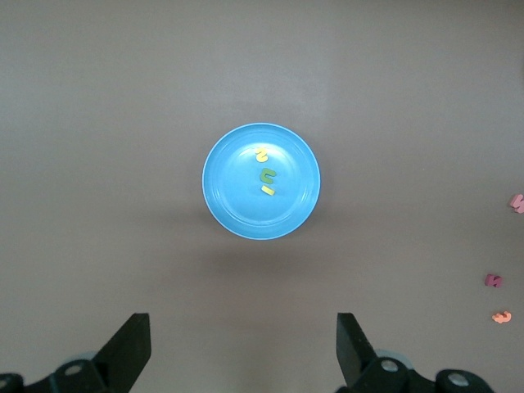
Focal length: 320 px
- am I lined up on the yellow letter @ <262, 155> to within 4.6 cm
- No
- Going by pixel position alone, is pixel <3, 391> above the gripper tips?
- No.
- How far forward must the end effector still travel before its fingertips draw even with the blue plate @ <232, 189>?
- 38.8 cm.
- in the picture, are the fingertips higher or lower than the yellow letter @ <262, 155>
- In the picture, the fingertips appear lower than the yellow letter @ <262, 155>.
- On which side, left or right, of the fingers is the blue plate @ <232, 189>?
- That's left.
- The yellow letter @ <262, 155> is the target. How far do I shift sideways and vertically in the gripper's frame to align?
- You'd move 0.6 cm right and 10.5 cm up.
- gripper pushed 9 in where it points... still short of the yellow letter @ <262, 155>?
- Yes
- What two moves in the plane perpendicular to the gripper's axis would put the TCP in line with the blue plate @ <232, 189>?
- Shift 4.6 cm left and 4.6 cm up.
